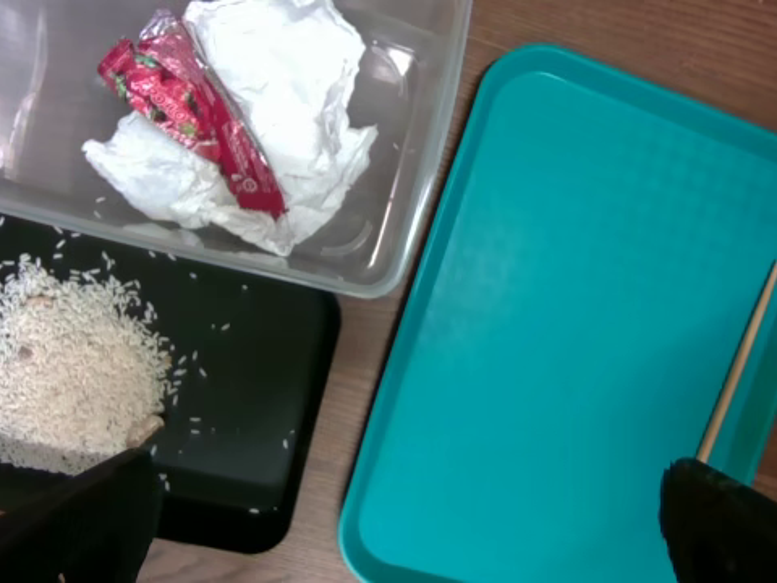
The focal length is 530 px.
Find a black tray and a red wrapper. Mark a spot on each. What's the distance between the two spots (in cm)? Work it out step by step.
Black tray: at (233, 468), depth ≈ 37.5 cm
Red wrapper: at (157, 75), depth ≈ 31.6 cm
Offset in the image plane ≈ 25.9 cm
Depth offset = 37.5 − 31.6 = 5.9 cm
Straight-line distance = √(offset in the image plane² + depth offset²) = √(25.9² + 5.9²) = 26.6 cm
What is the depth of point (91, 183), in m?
0.35
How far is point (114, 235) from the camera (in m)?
0.26
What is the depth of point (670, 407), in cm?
41.3
